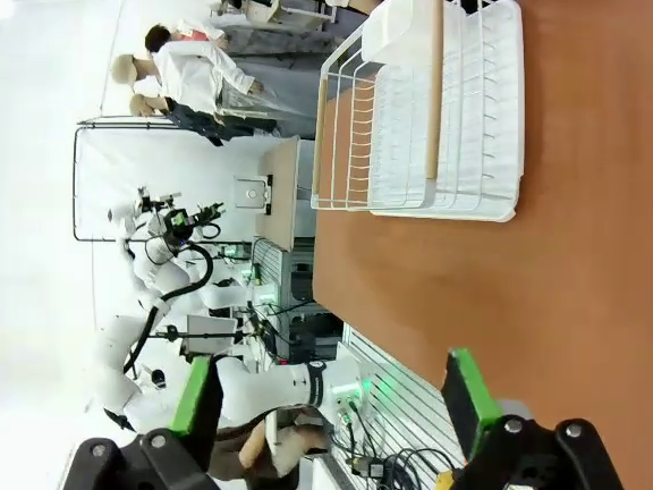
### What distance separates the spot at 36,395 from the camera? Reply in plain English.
The spot at 36,395 sits 344 cm from the camera.

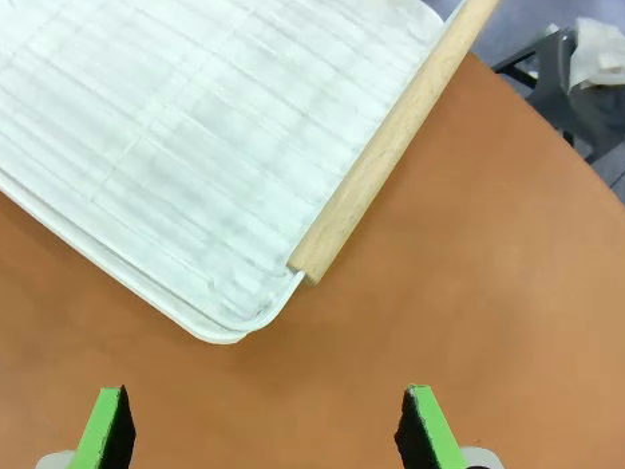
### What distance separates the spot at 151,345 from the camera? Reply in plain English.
The spot at 151,345 sits 29 cm from the camera.

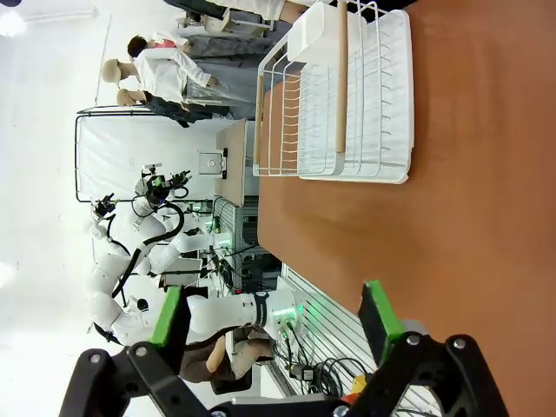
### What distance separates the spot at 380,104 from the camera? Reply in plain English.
The spot at 380,104 sits 51 cm from the camera.

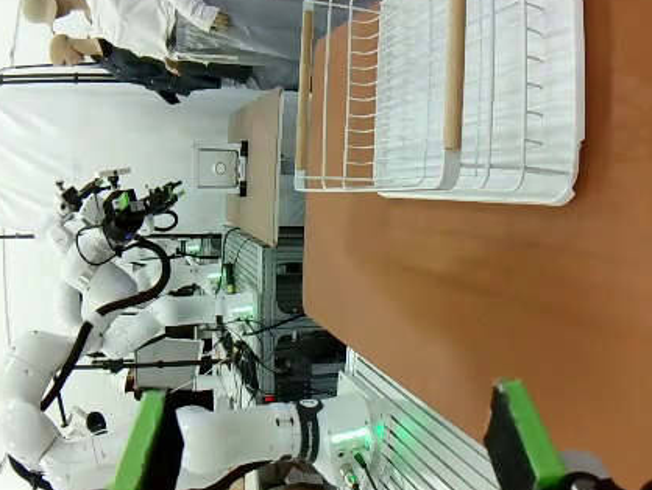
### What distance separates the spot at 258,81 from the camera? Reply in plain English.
The spot at 258,81 sits 271 cm from the camera.

